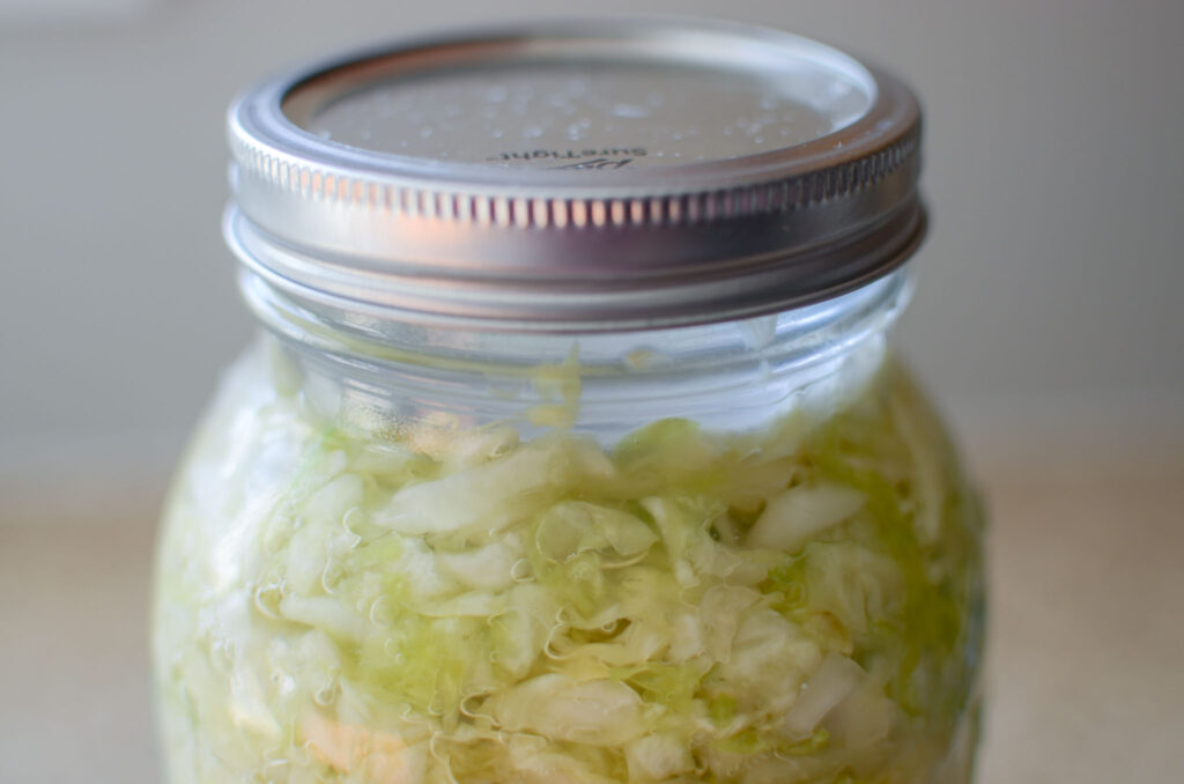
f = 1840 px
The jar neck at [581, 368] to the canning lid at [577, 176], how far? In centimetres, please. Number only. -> 2.7
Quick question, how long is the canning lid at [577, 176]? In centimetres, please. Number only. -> 8.6
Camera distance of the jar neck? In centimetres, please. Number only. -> 23.3
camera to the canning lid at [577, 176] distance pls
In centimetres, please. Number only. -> 21.9
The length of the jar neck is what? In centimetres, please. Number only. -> 7.8
